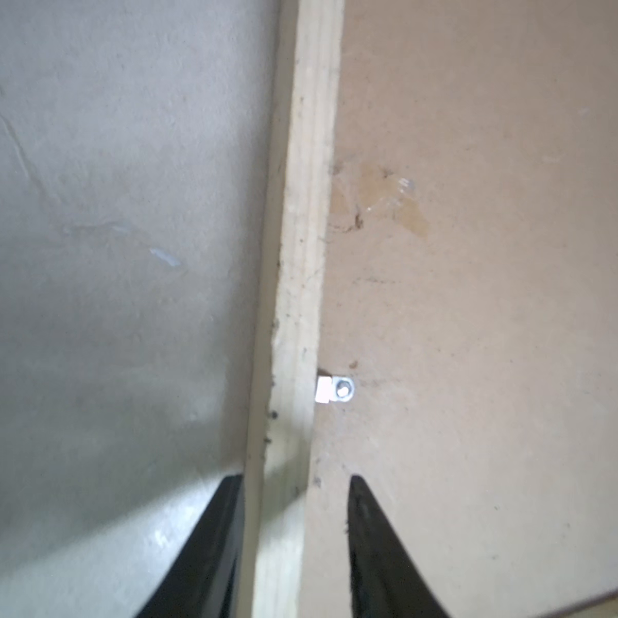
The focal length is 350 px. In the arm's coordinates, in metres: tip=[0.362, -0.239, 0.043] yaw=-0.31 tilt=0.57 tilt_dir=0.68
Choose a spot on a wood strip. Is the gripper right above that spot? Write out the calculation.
Wood strip: pixel (273, 593)
Where the gripper would land: (284, 487)
Gap right in the image: about -0.004 m
Gap up in the image: about -0.027 m
Image right, in the arm's axes = (cos(yaw), sin(yaw)) = (cos(-0.31), sin(-0.31)) = (0.952, -0.305)
Image up, in the arm's axes = (-sin(yaw), cos(yaw)) = (0.305, 0.952)
Move = gap right * image right + gap up * image up = -0.004 * (0.952, -0.305) + (-0.027) * (0.305, 0.952) = (-0.012, -0.024) m
Goal = tip + move = (0.362, -0.239) + (-0.012, -0.024) = (0.350, -0.263) m
Distance to move = sqrt((-0.012)^2 + (-0.024)^2) = 0.027 m
Lined up (within 0.02 m)? 0.027 >= 0.02, so no
